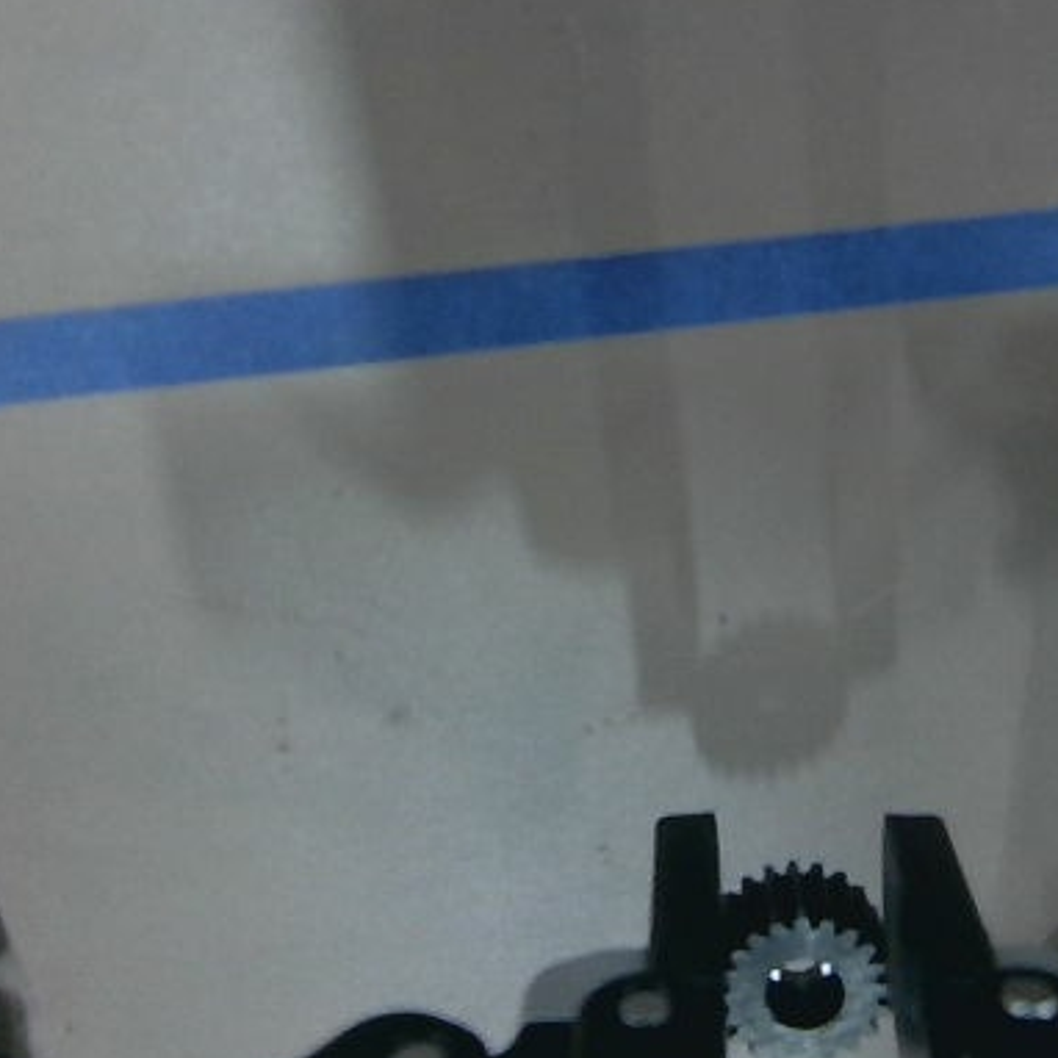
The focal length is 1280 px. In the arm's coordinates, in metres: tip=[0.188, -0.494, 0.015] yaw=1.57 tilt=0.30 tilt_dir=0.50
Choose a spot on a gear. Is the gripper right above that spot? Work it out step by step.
Gear: pixel (807, 990)
Spot straight below the gripper: (799, 894)
Offset right in the image ~ -0.002 m
Offset up in the image ~ -0.002 m
Image right, in the arm's axes = (cos(yaw), sin(yaw)) = (cos(1.57), sin(1.57)) = (0.001, 1.000)
Image up, in the arm's axes = (-sin(yaw), cos(yaw)) = (-1.000, 0.001)
Move = offset right * image right + offset up * image up = -0.002 * (0.001, 1.000) + (-0.002) * (-1.000, 0.001) = (0.002, -0.002) m
Goal = tip + move = (0.188, -0.494) + (0.002, -0.002) = (0.190, -0.496) m
Distance to move = sqrt(0.002**2 + (-0.002)**2) = 0.003 m
Lined up (within 0.02 m)? 0.003 < 0.02, so yes
